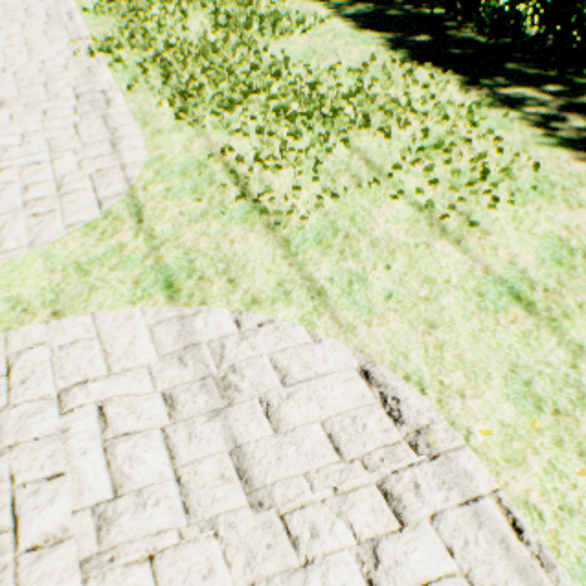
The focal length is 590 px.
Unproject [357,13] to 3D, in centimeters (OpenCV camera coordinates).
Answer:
(129, -527, 1259)

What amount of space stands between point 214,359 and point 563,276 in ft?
10.3

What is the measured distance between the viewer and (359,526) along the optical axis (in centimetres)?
328

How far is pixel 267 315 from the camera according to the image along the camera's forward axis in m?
4.99

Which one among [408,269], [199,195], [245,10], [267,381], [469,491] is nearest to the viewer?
[469,491]

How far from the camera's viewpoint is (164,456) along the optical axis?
12.5 ft

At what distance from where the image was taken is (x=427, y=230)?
5.96 m

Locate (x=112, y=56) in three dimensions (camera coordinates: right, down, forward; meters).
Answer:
(-2.97, -3.81, 10.82)

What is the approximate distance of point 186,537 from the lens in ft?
10.8

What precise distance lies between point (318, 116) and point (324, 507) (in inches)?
241

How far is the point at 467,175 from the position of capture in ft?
22.6

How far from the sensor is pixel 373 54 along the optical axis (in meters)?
10.3

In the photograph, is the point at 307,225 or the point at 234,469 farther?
the point at 307,225

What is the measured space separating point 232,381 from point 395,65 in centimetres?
734

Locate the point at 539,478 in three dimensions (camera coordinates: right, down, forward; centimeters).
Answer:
(155, 117, 349)

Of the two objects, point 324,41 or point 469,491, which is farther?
point 324,41

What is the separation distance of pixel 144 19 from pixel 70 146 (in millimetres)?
5821

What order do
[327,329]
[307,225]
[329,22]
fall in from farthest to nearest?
[329,22]
[307,225]
[327,329]

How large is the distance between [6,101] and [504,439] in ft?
28.6

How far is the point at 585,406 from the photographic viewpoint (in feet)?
13.0

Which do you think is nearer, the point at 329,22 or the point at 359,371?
the point at 359,371

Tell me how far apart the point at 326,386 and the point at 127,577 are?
6.14 ft

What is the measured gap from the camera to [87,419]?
4.11 meters
